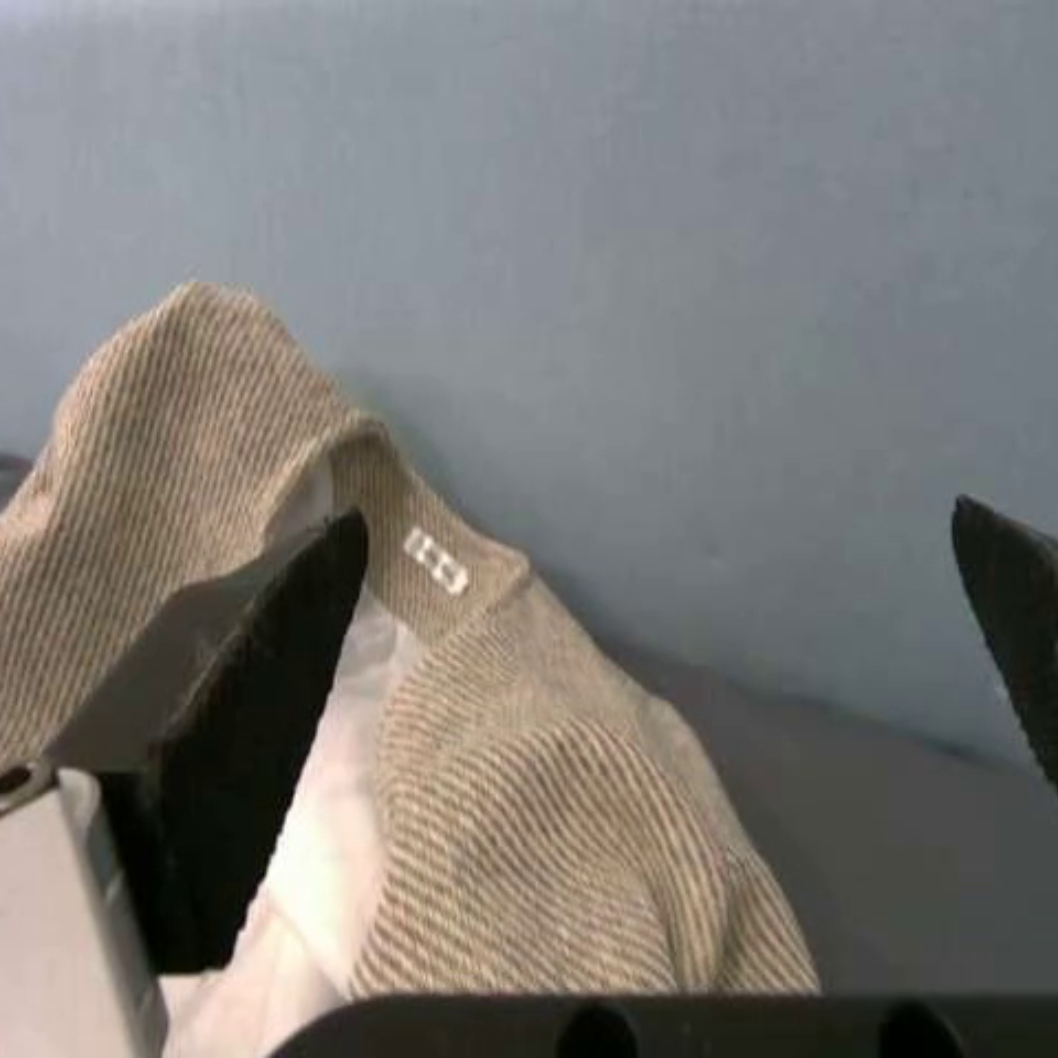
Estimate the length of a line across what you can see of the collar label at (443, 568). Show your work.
Real span ≈ 5.4 cm
Edge pixels: (408, 536), (466, 589)
Span in pixels = sqrt((466 - 408)^2 + (589 - 536)^2) = 79 px
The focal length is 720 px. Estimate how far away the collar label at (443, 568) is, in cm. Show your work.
Depth = focal length * real span / span in pixels = 720 * 5.4 / 79 = 49.2 cm
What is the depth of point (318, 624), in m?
0.108
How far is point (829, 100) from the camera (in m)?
0.364
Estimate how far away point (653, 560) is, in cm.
50.4
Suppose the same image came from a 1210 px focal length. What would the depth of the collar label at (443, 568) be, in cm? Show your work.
Depth = focal length * real span / span in pixels = 1210 * 5.4 / 79 = 82.7 cm
